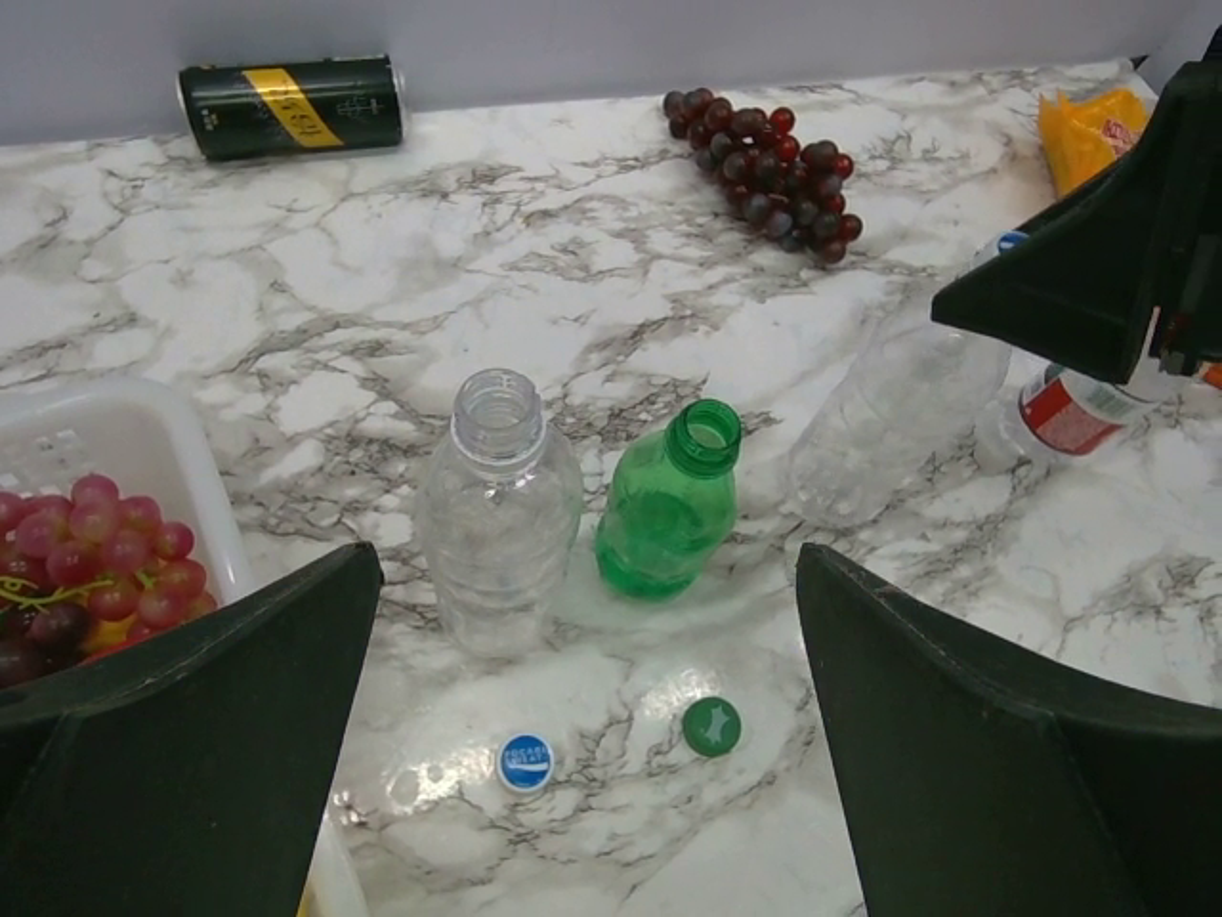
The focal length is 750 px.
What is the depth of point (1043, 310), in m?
0.282
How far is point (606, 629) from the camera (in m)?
0.418
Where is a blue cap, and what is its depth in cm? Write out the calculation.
Position in the image: (524, 759)
Edges: (497, 763), (554, 763)
Size in pixels = 554 − 497 = 57 px
Physical size ≈ 2.8 cm
Distance from the camera = focal length × physical size / size in pixels = 750 × 2.8 / 57 = 36.8 cm
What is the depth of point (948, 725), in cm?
8.2
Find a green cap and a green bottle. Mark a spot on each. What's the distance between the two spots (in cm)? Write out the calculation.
Green cap: at (711, 721), depth ≈ 39.0 cm
Green bottle: at (673, 511), depth ≈ 32.7 cm
Gap in the image plane ≈ 11.6 cm
Depth gap = 39.0 − 32.7 = 6.3 cm
Total distance = √(gap in the image plane² + depth gap²) = √(11.6² + 6.3²) = 13.2 cm
